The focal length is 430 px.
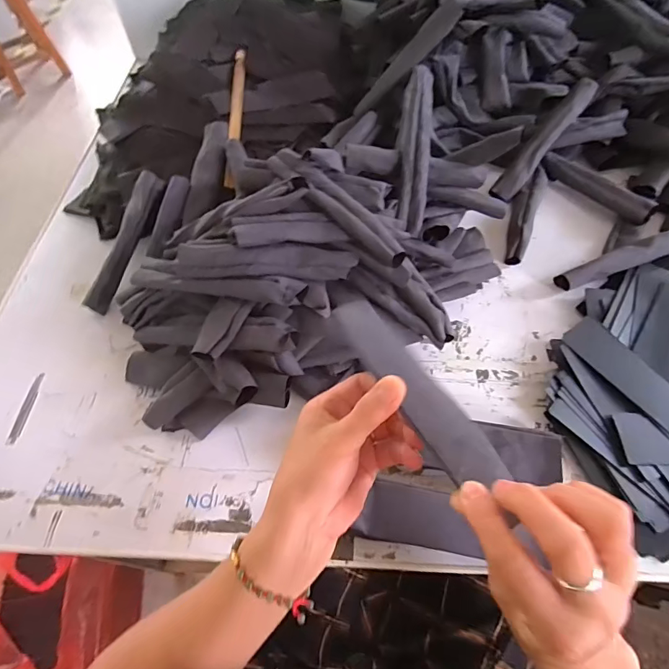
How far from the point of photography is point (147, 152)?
23.22 inches

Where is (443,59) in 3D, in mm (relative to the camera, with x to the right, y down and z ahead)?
(158, -399, 631)

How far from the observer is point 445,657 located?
456 millimetres

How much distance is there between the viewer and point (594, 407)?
0.442 metres

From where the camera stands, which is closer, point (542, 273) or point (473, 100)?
point (542, 273)

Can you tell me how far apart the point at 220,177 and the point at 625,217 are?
0.533m

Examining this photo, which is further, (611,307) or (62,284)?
(62,284)

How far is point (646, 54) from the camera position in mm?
621

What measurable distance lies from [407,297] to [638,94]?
48.8cm

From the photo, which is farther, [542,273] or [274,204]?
[542,273]

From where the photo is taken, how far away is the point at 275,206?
45.2cm

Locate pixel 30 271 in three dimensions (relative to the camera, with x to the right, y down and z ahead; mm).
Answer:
(-401, -83, 573)

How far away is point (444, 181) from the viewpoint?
55.0 cm

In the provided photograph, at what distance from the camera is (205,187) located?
54.5 cm

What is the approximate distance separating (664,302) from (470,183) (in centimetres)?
26.5

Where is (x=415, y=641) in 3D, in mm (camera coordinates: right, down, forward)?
(91, 345, 487)

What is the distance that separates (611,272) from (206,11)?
27.95 inches

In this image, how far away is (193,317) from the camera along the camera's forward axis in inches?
18.51

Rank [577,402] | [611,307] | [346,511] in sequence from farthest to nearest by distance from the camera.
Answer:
[611,307], [577,402], [346,511]

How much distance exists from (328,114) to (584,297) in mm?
438

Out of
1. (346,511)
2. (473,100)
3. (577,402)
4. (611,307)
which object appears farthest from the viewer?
(473,100)

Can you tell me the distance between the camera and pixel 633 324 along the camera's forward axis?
48.5cm

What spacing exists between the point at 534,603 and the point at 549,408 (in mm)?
270
